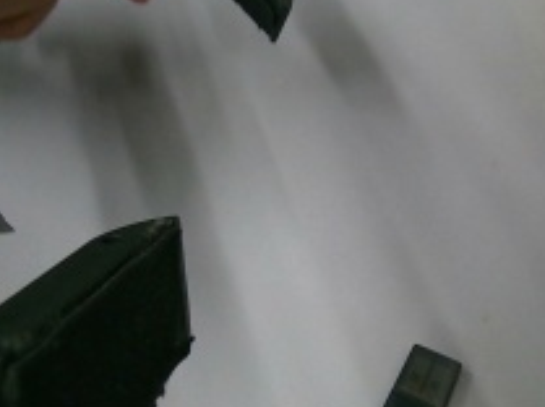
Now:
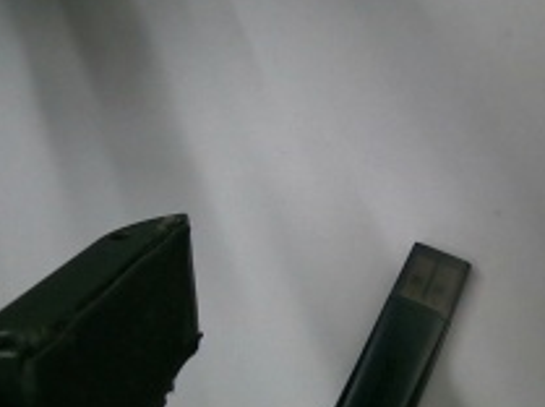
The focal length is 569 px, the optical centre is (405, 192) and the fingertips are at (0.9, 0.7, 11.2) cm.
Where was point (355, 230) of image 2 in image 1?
[364, 334]
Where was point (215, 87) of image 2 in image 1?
[248, 205]
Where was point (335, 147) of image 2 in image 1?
[347, 259]
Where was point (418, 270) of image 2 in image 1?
[416, 368]
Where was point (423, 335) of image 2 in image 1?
out of view
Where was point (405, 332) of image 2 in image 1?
out of view
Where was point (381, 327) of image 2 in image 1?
out of view
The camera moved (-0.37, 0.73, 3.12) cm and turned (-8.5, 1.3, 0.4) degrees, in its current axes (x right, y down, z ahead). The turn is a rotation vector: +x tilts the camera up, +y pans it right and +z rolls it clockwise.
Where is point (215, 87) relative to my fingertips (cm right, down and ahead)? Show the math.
In image 1: (248, 205)
Lens distortion: small
Corrected for the turn = (248, 205) rotated by (8.5, -1.3, -0.4) degrees = (233, 121)
Shift in y = 121 − 87 = 34 px
Pixels from centre = 121 − 192 = -71 px
Depth = (focal length × move down − pixels from centre × move ahead) / shift = (569 × 0.73 − (-71) × 3.12) / 34 = (415.37 − (-221.52)) / 34 = 636.89 / 34 = 18.7 cm
Right of the camera = (x − centre x) × depth / focal length = (215 − 405) × 18.7 / 569 = -6.2 cm
Down from the camera = (y − centre y) × depth / focal length = (87 − 192) × 18.7 / 569 = -3.5 cm
Offset = (right, down, depth) − fingertips = (-6.2, -3.5, 18.7) − (0.9, 0.7, 11.2) = (-7.1, -4.2, 7.5) cm
Between the fingers? no
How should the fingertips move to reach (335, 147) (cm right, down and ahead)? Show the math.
In image 1: (347, 259)
Lens distortion: small
Corrected for the turn = (347, 259) rotated by (8.5, -1.3, -0.4) degrees = (334, 175)
Shift in y = 175 − 147 = 28 px
Pixels from centre = 175 − 192 = -17 px
Depth = (focal length × move down − pixels from centre × move ahead) / shift = (569 × 0.73 − (-17) × 3.12) / 28 = (415.37 − (-53.04)) / 28 = 468.41 / 28 = 16.7 cm
Right of the camera = (x − centre x) × depth / focal length = (335 − 405) × 16.7 / 569 = -2.1 cm
Down from the camera = (y − centre y) × depth / focal length = (147 − 192) × 16.7 / 569 = -1.3 cm
Offset = (right, down, depth) − fingertips = (-2.1, -1.3, 16.7) − (0.9, 0.7, 11.2) = (-3.0, -2.0, 5.5) cm
Between the fingers? no
